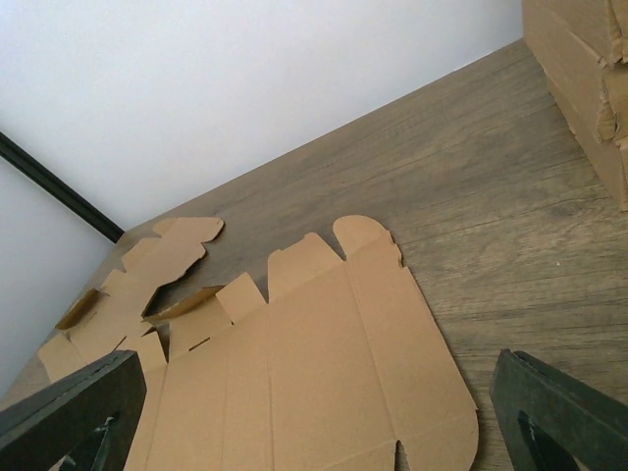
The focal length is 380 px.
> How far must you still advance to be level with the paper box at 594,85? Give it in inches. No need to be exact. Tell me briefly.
Roughly 6 in ahead of the tips.
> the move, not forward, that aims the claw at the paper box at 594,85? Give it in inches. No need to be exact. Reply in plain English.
6 in right and 2 in up in the end effector's frame.
